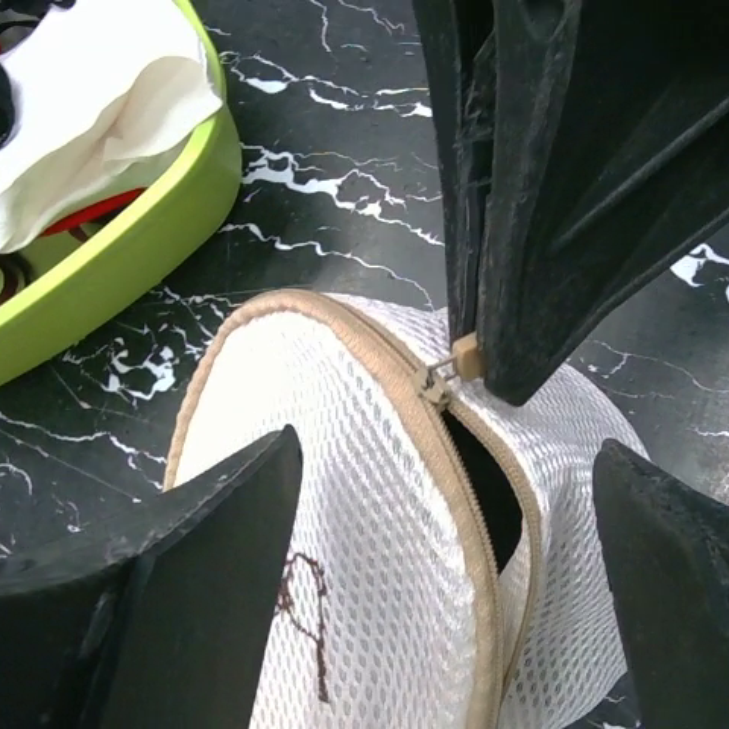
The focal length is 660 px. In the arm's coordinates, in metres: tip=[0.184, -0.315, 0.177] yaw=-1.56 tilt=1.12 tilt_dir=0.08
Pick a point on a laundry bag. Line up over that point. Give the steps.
Laundry bag: at (442, 629)
Going straight down, the gripper lands at: (442, 453)
Offset right in the picture ≈ 0.002 m
Offset up in the picture ≈ -0.036 m
Picture right, in the arm's axes = (cos(yaw), sin(yaw)) = (cos(-1.56), sin(-1.56)) = (0.011, -1.000)
Picture up, in the arm's axes = (-sin(yaw), cos(yaw)) = (1.000, 0.011)
Move = offset right · picture right + offset up · picture up = 0.002 · (0.011, -1.000) + (-0.036) · (1.000, 0.011) = (-0.036, -0.002) m
Goal = tip + move = (0.184, -0.315) + (-0.036, -0.002) = (0.148, -0.317) m
Distance to move = √((-0.036)² + (-0.002)²) = 0.036 m
Lined up already (within 0.02 m)? 0.036 ≥ 0.02, so no
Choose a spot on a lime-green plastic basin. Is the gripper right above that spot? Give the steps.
Lime-green plastic basin: at (99, 274)
Going straight down, the gripper lands at: (442, 453)
Offset right in the picture ≈ -0.178 m
Offset up in the picture ≈ 0.097 m
Picture right, in the arm's axes = (cos(yaw), sin(yaw)) = (cos(-1.56), sin(-1.56)) = (0.011, -1.000)
Picture up, in the arm's axes = (-sin(yaw), cos(yaw)) = (1.000, 0.011)
Move = offset right · picture right + offset up · picture up = -0.178 · (0.011, -1.000) + 0.097 · (1.000, 0.011) = (0.095, 0.179) m
Goal = tip + move = (0.184, -0.315) + (0.095, 0.179) = (0.279, -0.136) m
Distance to move = √(0.095² + 0.179²) = 0.203 m
Lined up (within 0.02 m)? 0.203 ≥ 0.02, so no
